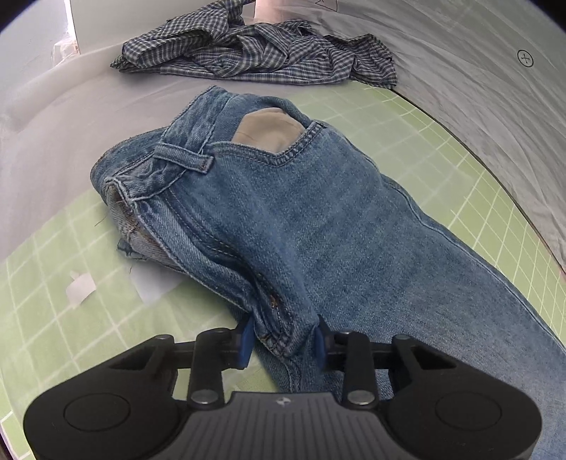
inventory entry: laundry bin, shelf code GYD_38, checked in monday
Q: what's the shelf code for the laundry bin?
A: it's GYD_38
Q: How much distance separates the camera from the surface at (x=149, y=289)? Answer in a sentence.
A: The depth is 175 mm.
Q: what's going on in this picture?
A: a black two-fingered gripper is over a pair of blue jeans on a pale green surface with grid lines, with a crumpled dark checked cloth behind them.
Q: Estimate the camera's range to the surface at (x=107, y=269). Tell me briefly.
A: 175 mm, roughly.
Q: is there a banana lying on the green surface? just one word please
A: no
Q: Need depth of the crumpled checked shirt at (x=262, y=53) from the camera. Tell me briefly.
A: Looks like 303 mm.
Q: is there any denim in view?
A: yes, there's blue denim
